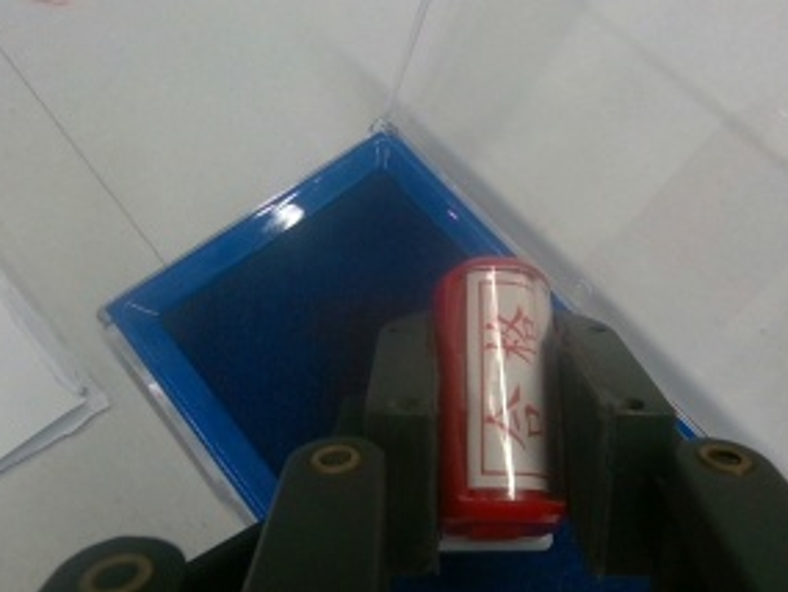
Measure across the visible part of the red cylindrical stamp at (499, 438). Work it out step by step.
Actual size: about 4.4 cm
Edges: (494, 258), (502, 537)
Size in pixels = sqrt((502 - 494)^2 + (537 - 258)^2) = 279 px
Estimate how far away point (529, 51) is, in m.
0.194
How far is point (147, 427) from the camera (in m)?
0.141
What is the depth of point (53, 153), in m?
0.169
